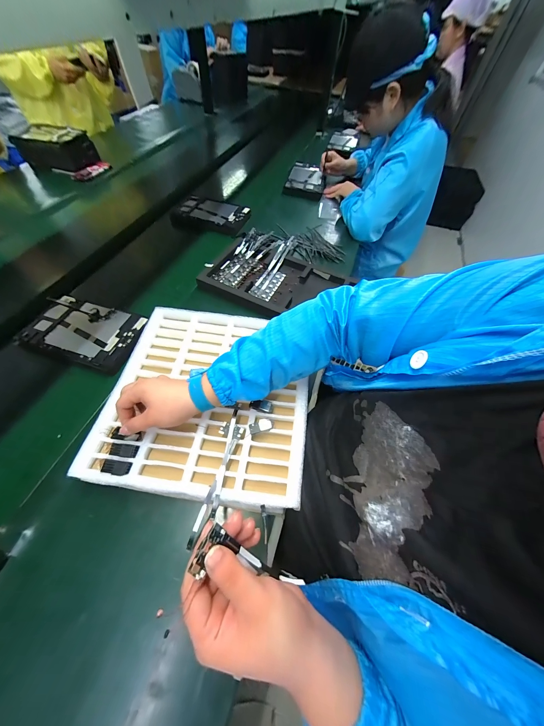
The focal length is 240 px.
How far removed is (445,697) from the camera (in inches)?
6.52

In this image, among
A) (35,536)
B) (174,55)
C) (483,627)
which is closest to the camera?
(483,627)

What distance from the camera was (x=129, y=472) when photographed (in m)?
0.358

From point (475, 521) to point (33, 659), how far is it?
0.520 metres

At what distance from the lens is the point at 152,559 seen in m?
0.351

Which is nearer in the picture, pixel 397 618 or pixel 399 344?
pixel 397 618

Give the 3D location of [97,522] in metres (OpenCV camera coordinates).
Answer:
(-0.271, 0.247, 0.370)

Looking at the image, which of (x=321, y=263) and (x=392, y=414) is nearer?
(x=392, y=414)

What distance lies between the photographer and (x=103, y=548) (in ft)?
1.164

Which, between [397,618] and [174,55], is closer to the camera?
[397,618]

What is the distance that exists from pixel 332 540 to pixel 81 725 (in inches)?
14.00

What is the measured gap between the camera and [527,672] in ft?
0.417

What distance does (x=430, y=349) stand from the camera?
0.238 m

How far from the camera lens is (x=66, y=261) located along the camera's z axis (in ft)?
3.124

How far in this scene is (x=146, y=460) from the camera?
14.49 inches

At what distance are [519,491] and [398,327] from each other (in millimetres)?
182

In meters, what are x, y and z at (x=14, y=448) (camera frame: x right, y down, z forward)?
(-0.434, 0.143, 0.402)

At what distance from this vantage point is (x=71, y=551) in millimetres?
349

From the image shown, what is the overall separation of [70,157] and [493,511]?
1587mm

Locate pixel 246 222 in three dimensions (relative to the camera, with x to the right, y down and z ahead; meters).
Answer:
(-0.091, -0.491, 0.836)

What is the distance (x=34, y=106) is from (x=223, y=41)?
1.113 meters

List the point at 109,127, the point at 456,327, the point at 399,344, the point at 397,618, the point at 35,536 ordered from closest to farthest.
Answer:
the point at 397,618, the point at 456,327, the point at 399,344, the point at 35,536, the point at 109,127

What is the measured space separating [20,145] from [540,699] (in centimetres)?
177.7
